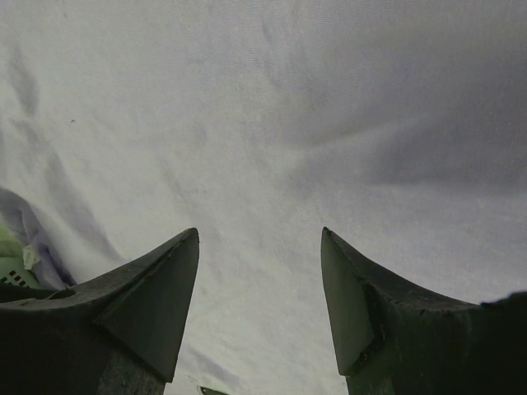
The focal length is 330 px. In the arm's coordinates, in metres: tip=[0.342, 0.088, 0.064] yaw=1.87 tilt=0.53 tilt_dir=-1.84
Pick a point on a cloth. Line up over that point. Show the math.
Cloth: at (258, 123)
Going straight down, the gripper lands at: (301, 181)
Offset right in the image ≈ -0.026 m
Offset up in the image ≈ 0.031 m
Image right, in the arm's axes = (cos(yaw), sin(yaw)) = (cos(1.87), sin(1.87)) = (-0.295, 0.956)
Image up, in the arm's axes = (-sin(yaw), cos(yaw)) = (-0.956, -0.295)
Move = offset right × image right + offset up × image up = -0.026 × (-0.295, 0.956) + 0.031 × (-0.956, -0.295) = (-0.022, -0.034) m
New position = tip + move = (0.342, 0.088) + (-0.022, -0.034) = (0.320, 0.054) m
Distance to move = √((-0.022)² + (-0.034)²) = 0.040 m
Lined up already (within 0.02 m)? 0.040 ≥ 0.02, so no
